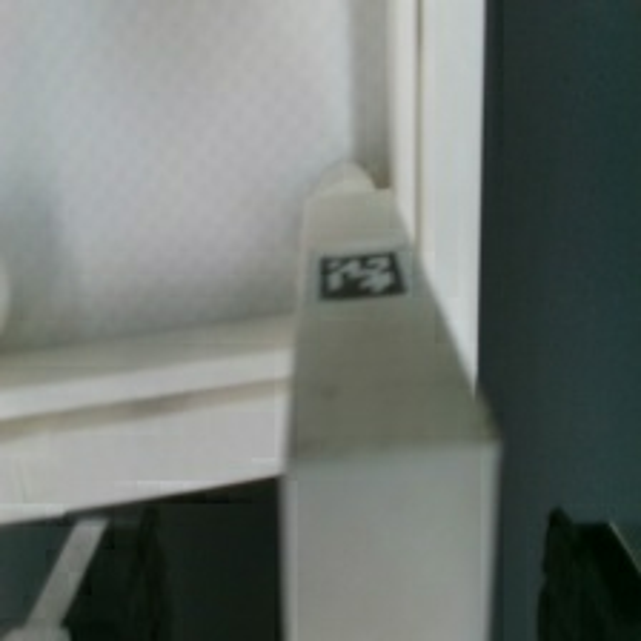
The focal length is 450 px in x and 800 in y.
### distance camera the spot at <316, 241>
a. 260 millimeters b. 131 millimeters
b. 131 millimeters

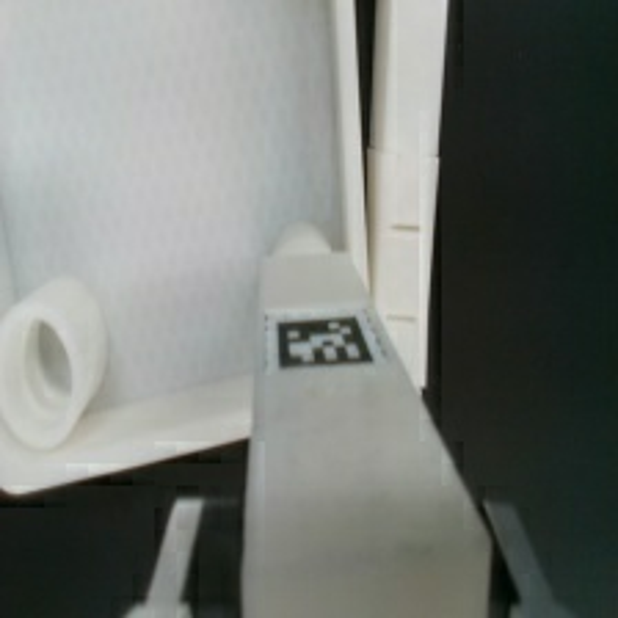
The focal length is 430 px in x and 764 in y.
### distance camera the spot at <387, 387>
a. 82 millimeters b. 46 millimeters
a. 82 millimeters

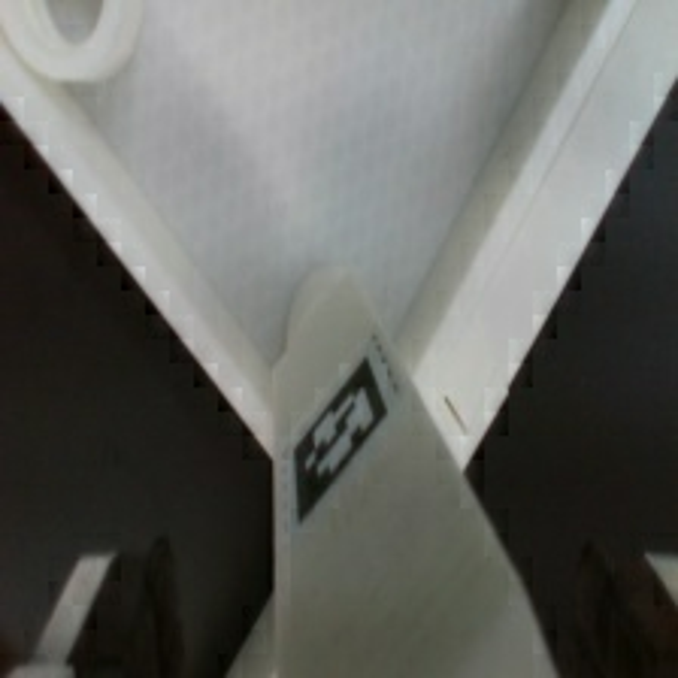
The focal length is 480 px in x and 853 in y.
### distance camera the spot at <482, 649>
a. 53 millimeters b. 36 millimeters
a. 53 millimeters

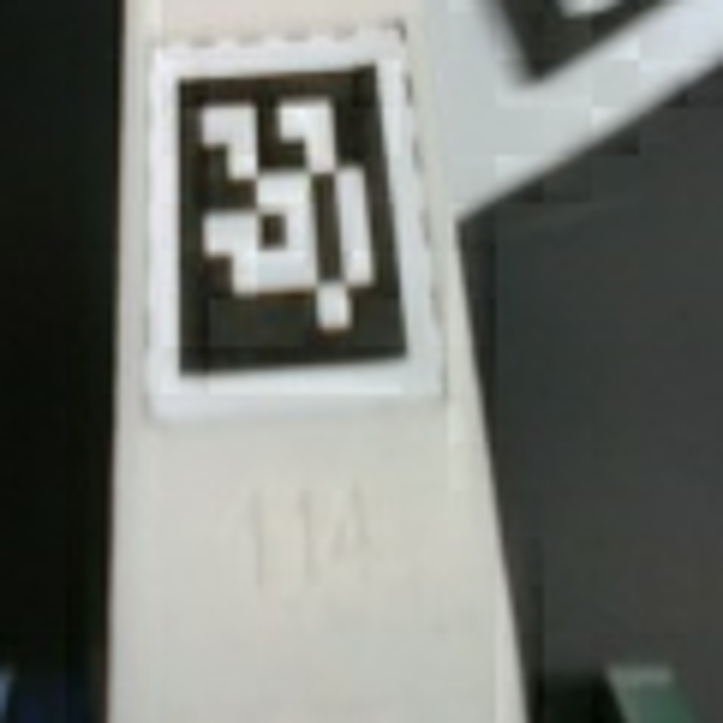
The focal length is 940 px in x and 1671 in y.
### distance camera the spot at <38, 56>
a. 304 millimeters b. 504 millimeters c. 836 millimeters d. 183 millimeters
d. 183 millimeters

